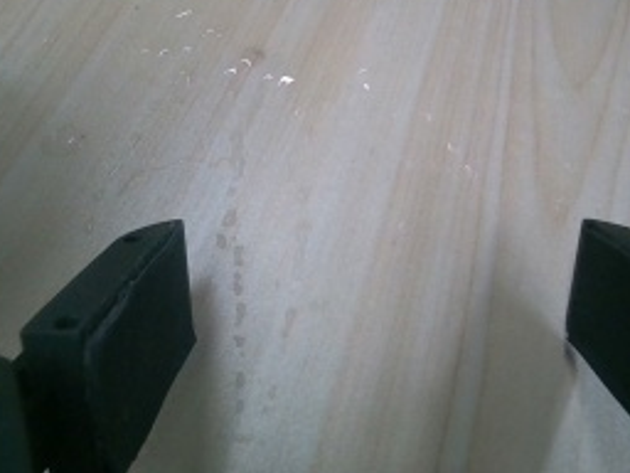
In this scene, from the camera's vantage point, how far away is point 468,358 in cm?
10.4

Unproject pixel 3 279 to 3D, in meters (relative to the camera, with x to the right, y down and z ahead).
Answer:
(-0.062, 0.009, 0.109)

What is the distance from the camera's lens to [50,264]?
0.361ft

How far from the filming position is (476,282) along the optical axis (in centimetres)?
11.1

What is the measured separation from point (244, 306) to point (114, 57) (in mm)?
74

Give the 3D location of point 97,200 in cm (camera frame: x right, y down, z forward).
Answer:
(-4.7, -0.8, 11.7)

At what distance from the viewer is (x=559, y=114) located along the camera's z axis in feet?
0.43

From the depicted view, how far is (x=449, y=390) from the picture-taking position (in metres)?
0.10

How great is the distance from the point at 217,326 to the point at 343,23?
0.09 metres

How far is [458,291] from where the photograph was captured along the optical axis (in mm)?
110

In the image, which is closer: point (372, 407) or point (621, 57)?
point (372, 407)

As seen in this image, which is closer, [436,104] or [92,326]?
[92,326]

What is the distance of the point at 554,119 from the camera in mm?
129

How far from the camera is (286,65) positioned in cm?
13.4

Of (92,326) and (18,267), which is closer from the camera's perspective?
(92,326)

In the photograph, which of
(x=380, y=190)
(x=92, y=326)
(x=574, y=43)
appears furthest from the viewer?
(x=574, y=43)

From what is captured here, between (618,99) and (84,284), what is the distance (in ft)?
0.43

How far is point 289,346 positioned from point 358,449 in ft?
0.07

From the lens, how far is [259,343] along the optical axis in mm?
105

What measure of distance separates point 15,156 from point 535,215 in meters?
0.12

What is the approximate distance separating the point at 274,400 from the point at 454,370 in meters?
0.04

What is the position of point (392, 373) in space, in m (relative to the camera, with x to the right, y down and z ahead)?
(0.015, 0.026, 0.103)

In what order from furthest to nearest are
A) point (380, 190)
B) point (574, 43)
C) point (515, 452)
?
point (574, 43) > point (380, 190) > point (515, 452)
